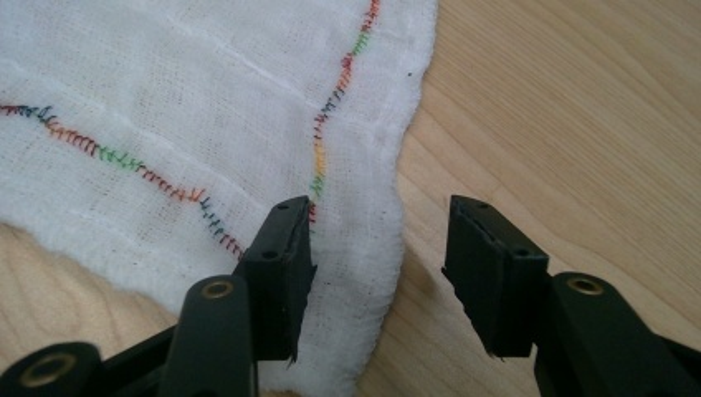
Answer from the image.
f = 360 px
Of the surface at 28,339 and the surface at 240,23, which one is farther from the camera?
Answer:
surface at 240,23
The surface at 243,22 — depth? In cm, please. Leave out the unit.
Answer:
14.3
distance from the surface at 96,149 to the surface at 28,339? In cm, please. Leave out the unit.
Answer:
5.7
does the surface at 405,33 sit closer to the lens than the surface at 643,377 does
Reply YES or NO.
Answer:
NO
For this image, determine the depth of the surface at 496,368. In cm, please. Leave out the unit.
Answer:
10.9
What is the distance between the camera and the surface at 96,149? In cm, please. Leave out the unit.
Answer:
11.5
